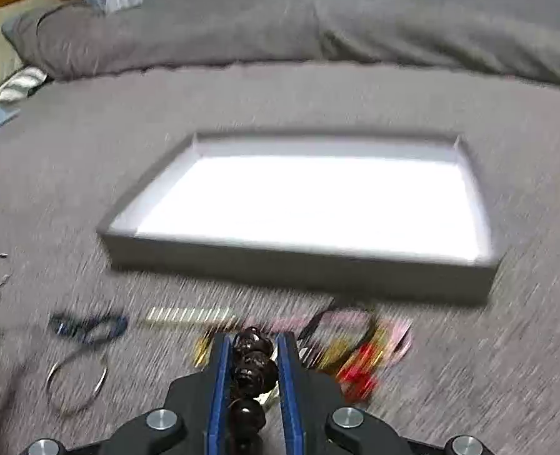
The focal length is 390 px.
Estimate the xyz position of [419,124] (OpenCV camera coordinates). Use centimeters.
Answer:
(17.8, -13.2, 45.7)

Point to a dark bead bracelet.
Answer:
(249, 409)

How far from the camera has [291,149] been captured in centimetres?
40.2

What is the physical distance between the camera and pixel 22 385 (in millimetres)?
204

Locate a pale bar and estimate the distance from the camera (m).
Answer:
(187, 315), 0.243 m

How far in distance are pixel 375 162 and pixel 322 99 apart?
223 millimetres

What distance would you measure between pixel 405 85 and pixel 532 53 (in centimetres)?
30.4

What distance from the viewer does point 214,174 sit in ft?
1.318

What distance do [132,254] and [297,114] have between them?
0.331 metres

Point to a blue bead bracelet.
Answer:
(87,326)

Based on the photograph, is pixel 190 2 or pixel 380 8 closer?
pixel 380 8

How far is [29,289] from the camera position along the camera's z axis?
0.284 metres

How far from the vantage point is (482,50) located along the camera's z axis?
0.616 metres

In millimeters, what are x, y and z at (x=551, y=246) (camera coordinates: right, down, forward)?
(217, 11, 251)

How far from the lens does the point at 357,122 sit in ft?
1.562

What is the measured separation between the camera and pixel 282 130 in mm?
396

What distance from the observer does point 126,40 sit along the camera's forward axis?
94.1cm

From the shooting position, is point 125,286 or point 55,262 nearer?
point 125,286

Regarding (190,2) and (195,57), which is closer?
(195,57)

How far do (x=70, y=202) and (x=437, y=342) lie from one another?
1.346ft

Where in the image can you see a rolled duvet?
[380, 30]
